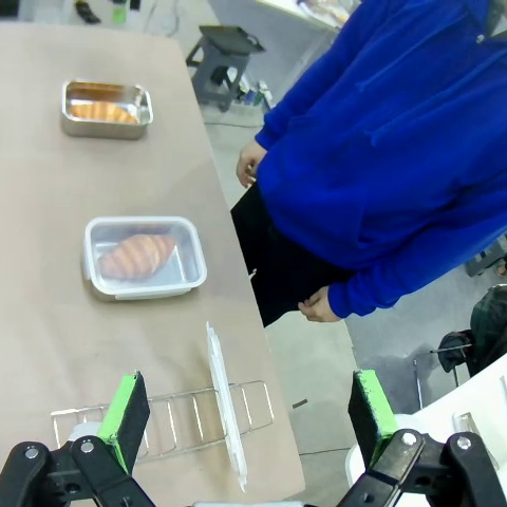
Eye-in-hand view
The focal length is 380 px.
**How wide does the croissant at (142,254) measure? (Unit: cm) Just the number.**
7.3

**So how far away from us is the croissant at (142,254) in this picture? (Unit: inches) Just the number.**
24.1

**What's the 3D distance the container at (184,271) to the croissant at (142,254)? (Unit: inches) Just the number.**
3.4

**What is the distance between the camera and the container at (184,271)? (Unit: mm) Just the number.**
664

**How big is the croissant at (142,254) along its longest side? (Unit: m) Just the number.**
0.113

